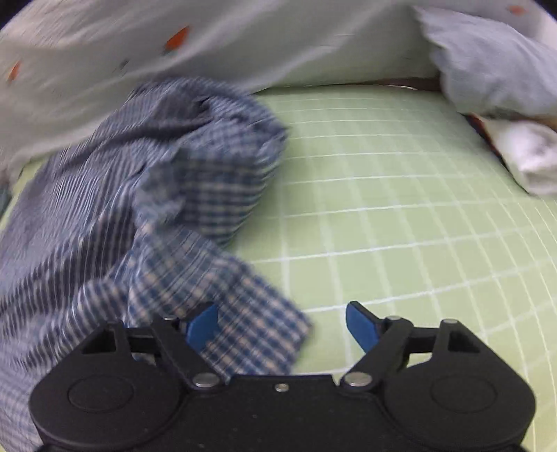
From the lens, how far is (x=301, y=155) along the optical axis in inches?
11.62

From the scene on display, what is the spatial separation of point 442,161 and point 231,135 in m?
0.263

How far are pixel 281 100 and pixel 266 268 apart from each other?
0.339 meters

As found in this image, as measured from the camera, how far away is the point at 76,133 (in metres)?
0.449

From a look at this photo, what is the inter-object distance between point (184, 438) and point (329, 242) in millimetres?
190

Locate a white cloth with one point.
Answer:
(525, 153)

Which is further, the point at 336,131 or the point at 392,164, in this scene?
the point at 336,131

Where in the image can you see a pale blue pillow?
(487, 70)

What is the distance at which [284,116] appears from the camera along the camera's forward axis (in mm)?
366

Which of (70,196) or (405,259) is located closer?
(405,259)

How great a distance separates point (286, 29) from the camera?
12.96 inches

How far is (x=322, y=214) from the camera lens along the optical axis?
0.234 m

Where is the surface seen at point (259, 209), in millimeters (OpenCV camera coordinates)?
(-24, -28, 243)

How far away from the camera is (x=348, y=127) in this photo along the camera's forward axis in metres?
0.335

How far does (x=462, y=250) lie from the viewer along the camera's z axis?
0.644 ft

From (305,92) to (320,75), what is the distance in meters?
0.045

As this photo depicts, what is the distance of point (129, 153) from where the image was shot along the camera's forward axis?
0.277m

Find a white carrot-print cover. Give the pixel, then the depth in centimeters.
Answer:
(173, 45), 33.9 centimeters

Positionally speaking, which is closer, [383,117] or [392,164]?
[392,164]

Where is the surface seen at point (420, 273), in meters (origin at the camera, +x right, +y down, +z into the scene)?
(0.109, 0.028, 0.188)
